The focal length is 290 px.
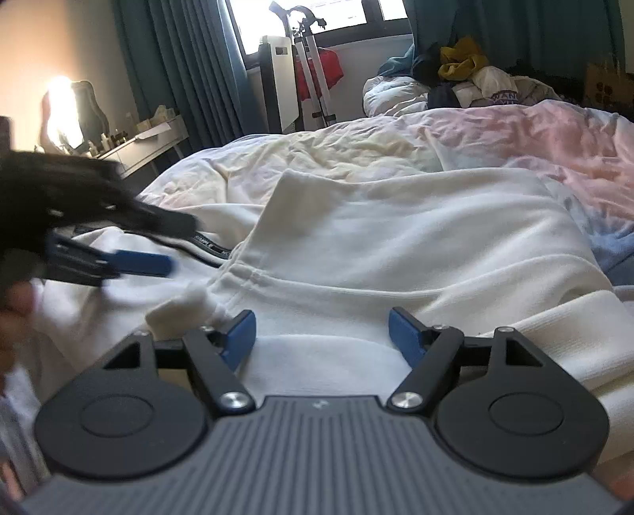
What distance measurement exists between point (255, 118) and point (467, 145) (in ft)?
4.854

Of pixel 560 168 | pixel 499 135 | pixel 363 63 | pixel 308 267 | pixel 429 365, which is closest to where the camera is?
pixel 429 365

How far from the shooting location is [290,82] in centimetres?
102.4

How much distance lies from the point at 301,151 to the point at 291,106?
2.166 feet

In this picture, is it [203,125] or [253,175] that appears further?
[203,125]

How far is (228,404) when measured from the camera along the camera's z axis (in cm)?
5.5

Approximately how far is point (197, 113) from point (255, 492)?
1.936m

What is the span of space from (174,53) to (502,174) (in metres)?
1.931

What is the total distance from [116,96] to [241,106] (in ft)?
2.997

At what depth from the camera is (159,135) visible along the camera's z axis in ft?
4.567

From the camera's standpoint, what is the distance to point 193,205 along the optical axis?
1.406ft

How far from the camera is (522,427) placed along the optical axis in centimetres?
4.2

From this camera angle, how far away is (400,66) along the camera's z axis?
3.660 feet

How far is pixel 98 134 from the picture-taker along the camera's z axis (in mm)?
1271

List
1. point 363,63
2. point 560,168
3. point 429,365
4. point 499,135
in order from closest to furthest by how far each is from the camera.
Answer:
1. point 429,365
2. point 560,168
3. point 499,135
4. point 363,63

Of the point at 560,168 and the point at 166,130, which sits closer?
the point at 560,168

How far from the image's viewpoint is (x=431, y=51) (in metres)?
1.009

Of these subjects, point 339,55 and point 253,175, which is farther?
point 339,55

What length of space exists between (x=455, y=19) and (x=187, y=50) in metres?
1.486

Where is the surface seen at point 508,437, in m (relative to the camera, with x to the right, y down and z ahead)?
(0.037, 0.038, 0.041)

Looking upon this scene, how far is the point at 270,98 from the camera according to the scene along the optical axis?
2.813 feet

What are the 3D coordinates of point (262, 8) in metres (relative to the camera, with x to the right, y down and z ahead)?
(-0.361, -1.432, 1.314)

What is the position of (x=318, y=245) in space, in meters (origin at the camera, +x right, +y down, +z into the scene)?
(-0.003, -0.001, 0.200)
